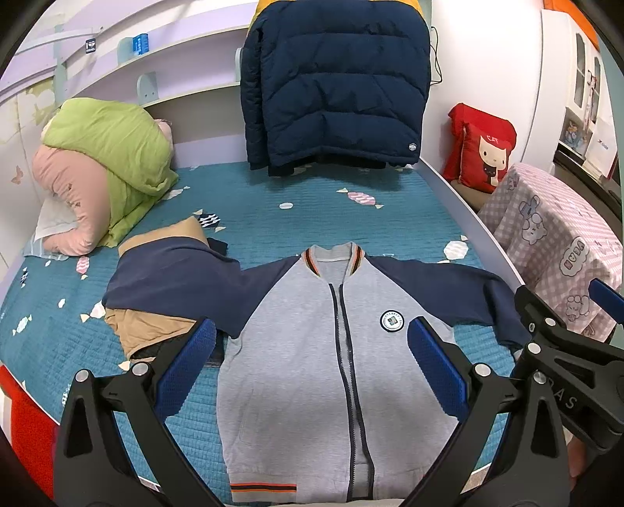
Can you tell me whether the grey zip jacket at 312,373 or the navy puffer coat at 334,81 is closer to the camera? The grey zip jacket
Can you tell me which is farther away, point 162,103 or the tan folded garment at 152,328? Point 162,103
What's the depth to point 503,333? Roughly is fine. Approx. 37 cm
